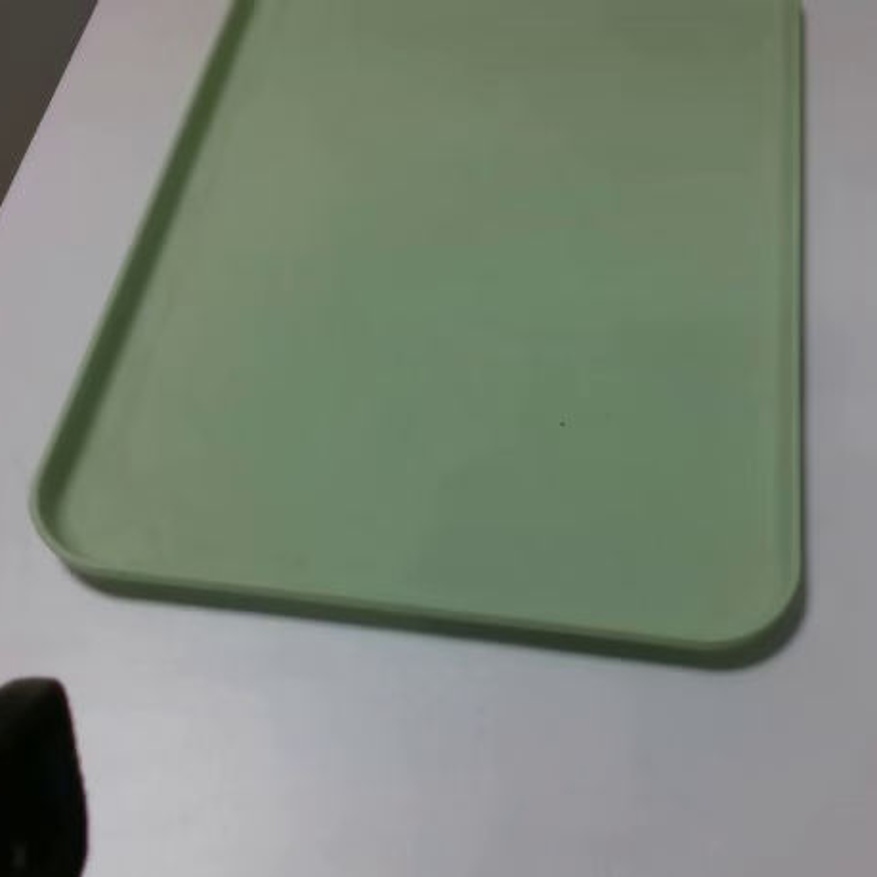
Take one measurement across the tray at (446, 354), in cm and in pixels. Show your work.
Actual size ≈ 27.4 cm
Opposite edges: (102, 326), (797, 326)
Apparent size = 797 - 102 = 695 px
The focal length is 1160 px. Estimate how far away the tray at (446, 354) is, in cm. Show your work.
Depth = focal length · actual size / apparent size = 1160 · 27.4 / 695 = 45.7 cm
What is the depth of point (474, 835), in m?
0.353
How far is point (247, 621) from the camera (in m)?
0.395
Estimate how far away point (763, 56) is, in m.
0.557
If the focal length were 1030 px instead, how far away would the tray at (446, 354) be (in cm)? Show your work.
Depth = focal length · actual size / apparent size = 1030 · 27.4 / 695 = 40.6 cm
